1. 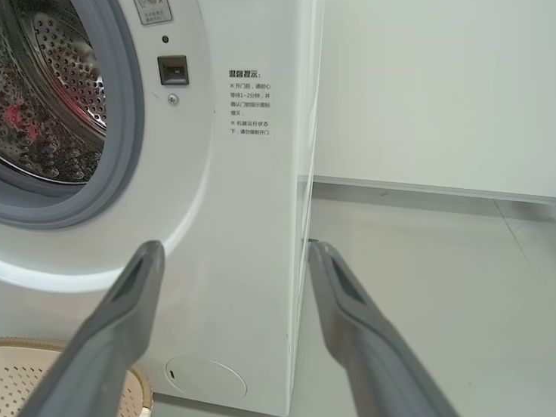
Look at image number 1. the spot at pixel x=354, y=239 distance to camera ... 81.6 cm
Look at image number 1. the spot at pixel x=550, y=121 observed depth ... 74.9 cm
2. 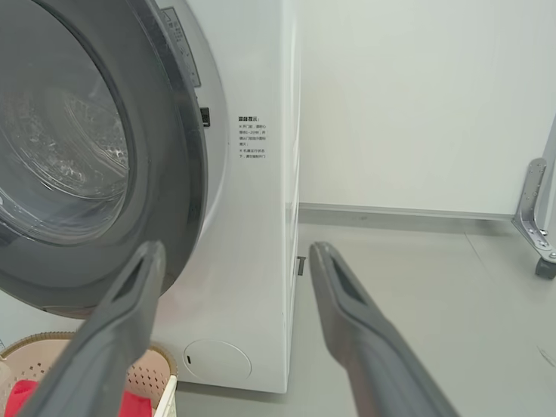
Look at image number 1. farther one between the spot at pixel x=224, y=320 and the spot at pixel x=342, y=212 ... the spot at pixel x=342, y=212
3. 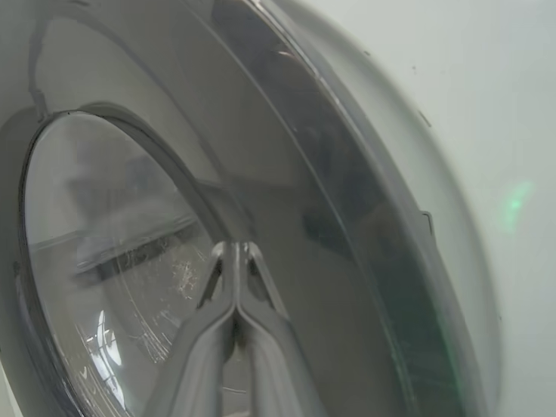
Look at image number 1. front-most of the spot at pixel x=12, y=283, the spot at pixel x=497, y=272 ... the spot at pixel x=12, y=283
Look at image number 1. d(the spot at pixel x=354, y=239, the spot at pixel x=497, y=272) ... 26.2 cm
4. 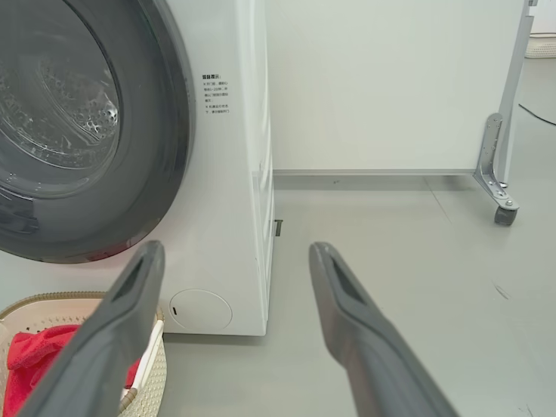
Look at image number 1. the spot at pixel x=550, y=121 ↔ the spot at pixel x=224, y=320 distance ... 72.5 cm
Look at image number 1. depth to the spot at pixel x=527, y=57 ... 69.1 cm
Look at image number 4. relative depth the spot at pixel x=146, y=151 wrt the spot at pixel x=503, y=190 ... -57.2 cm
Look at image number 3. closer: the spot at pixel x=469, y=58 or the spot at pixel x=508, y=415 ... the spot at pixel x=469, y=58
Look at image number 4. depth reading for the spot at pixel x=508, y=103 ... 93.1 cm
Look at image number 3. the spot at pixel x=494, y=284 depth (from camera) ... 13.6 cm
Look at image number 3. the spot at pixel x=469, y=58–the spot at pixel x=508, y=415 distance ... 12.6 cm
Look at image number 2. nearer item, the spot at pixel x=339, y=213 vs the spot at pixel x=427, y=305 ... the spot at pixel x=427, y=305
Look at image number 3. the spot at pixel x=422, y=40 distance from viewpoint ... 12.9 cm
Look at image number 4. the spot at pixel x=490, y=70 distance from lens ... 89.2 cm
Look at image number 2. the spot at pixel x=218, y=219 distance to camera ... 41.1 cm
